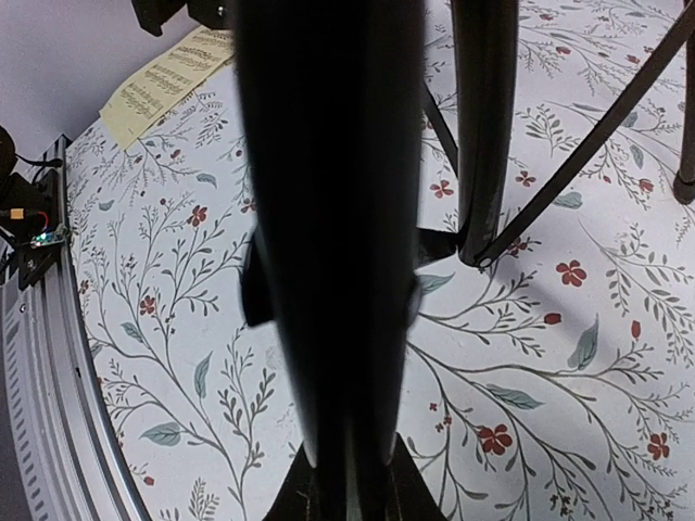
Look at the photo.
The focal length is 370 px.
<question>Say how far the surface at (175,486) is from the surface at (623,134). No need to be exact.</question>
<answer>approximately 38 cm</answer>
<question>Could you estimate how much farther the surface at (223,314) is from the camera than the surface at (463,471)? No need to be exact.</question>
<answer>approximately 7 cm</answer>
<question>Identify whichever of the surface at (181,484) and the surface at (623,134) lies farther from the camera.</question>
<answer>the surface at (623,134)</answer>
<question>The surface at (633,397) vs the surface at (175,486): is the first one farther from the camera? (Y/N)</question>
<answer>N</answer>
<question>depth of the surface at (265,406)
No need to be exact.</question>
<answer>approximately 18 cm</answer>
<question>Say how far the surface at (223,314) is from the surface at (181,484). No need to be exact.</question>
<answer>approximately 11 cm</answer>
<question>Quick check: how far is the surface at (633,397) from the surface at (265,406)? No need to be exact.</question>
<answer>approximately 19 cm</answer>
